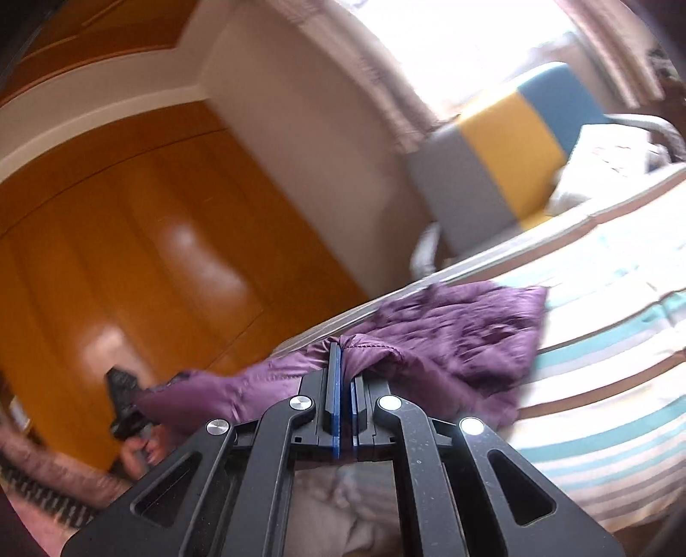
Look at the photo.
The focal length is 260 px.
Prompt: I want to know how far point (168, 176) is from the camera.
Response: Approximately 1.32 m.

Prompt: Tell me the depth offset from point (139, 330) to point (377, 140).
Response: The gap is 0.46 m.

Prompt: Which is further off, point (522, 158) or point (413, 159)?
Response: Point (413, 159) lies farther out.

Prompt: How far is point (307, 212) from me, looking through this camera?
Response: Around 2.00 m.

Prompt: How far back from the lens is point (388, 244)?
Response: Depth: 1.82 m.

